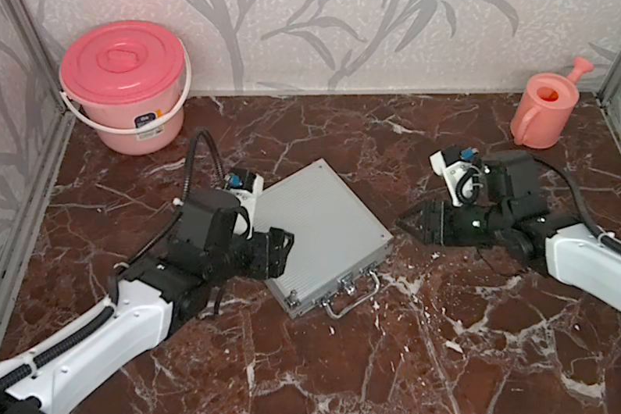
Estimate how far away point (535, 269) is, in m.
0.682
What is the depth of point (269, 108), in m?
1.214
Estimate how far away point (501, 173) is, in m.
0.736
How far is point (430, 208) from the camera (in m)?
0.813
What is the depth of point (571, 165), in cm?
111.6
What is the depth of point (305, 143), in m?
1.156
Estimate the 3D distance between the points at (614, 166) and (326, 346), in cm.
66.7
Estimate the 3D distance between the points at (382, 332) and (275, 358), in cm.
17.2
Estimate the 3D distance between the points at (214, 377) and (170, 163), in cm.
42.6
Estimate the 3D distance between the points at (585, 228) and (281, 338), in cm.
48.2
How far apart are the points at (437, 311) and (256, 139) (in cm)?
48.2
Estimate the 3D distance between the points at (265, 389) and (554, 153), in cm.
71.5
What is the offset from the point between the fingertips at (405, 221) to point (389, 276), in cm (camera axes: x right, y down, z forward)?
-1.4, 10.2, 7.2
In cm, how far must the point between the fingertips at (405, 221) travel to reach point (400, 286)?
13.0
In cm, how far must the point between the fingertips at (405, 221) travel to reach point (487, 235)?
15.3
